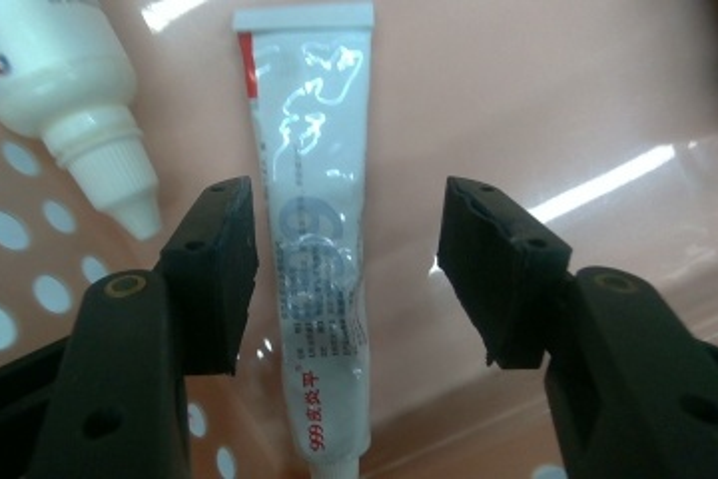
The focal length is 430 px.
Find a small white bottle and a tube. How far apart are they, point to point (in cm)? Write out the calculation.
Small white bottle: at (48, 68), depth: about 8.6 cm
Tube: at (304, 44), depth: about 10.5 cm
Difference in the image plane: about 5.2 cm
Depth difference = 10.5 - 8.6 = 1.9 cm
Distance = sqrt(difference in the image plane^2 + depth difference^2) = sqrt(5.2^2 + 1.9^2) = 5.5 cm
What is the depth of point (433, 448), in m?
0.14
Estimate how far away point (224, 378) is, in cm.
12.9
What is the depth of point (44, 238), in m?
0.09
